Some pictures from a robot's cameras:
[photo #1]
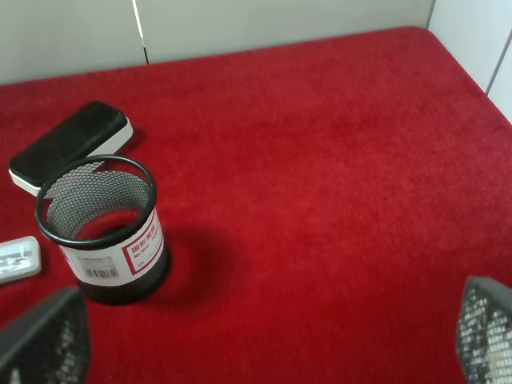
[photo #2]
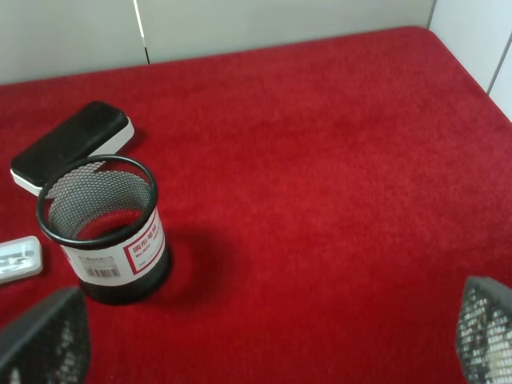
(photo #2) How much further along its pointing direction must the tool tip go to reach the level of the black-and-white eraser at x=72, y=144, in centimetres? approximately 38.1 centimetres
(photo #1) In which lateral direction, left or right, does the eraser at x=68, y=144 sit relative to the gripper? left
